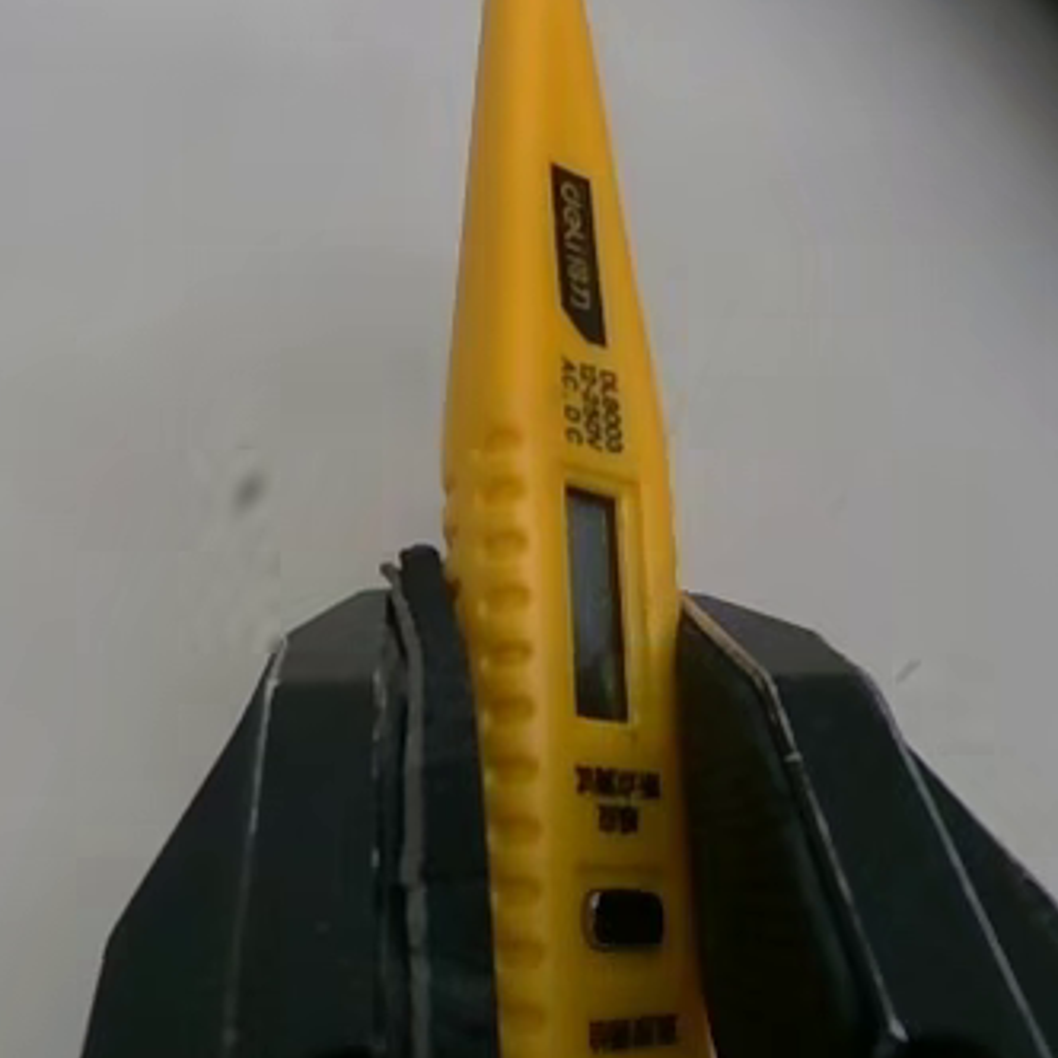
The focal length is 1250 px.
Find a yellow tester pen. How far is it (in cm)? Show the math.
Pixel: (536, 317)
Endpoints: (446, 579), (678, 559)
Size in the image = √((678 − 446)² + (579 − 559)²) = 233 px
True size ≈ 1.7 cm
Depth = focal length × true size / size in the image = 1250 × 1.7 / 233 = 9.1 cm
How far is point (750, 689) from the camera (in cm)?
7.4
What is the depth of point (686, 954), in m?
0.081
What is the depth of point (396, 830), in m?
0.066
